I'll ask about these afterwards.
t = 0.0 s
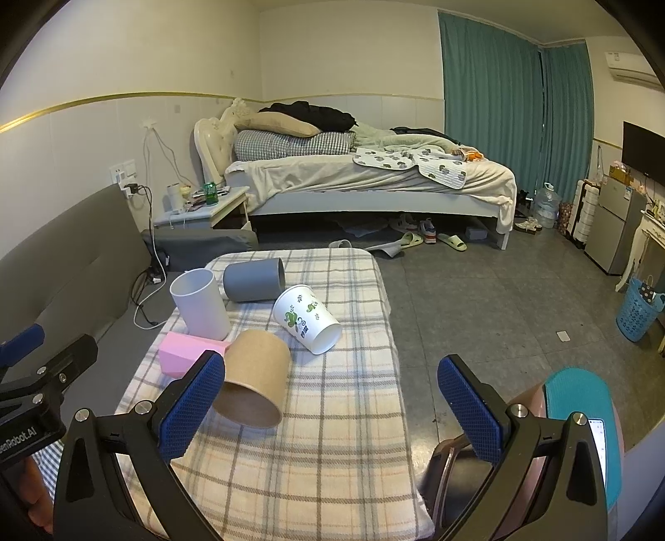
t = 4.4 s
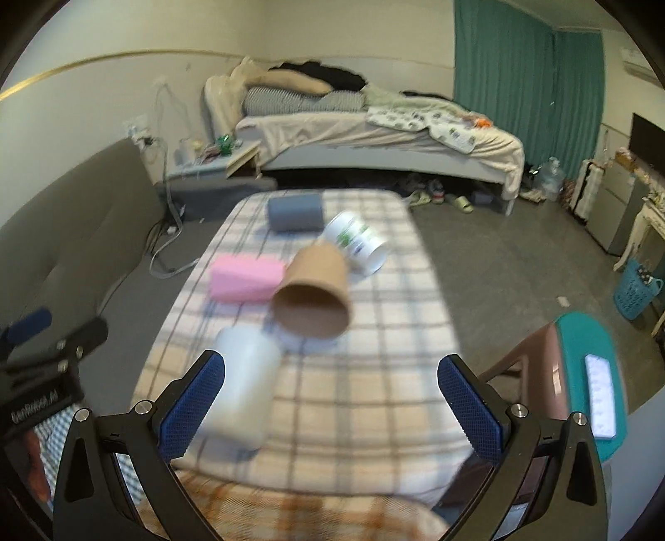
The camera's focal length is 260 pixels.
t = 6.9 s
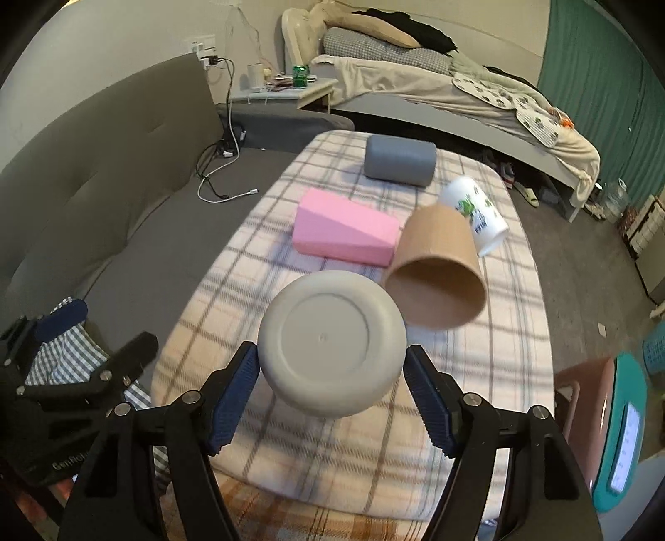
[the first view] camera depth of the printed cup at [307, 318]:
322 millimetres
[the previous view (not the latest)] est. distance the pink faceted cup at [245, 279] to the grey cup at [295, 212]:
174 millimetres
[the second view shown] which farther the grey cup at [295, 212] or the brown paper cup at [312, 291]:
the grey cup
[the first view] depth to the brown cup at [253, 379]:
220 millimetres
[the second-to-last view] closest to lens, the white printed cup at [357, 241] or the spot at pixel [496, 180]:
the white printed cup at [357, 241]
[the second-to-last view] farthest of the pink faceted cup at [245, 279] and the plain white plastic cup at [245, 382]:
the pink faceted cup
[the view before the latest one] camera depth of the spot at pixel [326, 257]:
290 millimetres
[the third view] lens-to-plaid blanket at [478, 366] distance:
197 millimetres
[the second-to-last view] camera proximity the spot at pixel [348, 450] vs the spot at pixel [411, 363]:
the spot at pixel [348, 450]
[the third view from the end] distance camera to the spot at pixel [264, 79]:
2214 millimetres
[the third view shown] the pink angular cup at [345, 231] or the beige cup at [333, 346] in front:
the beige cup
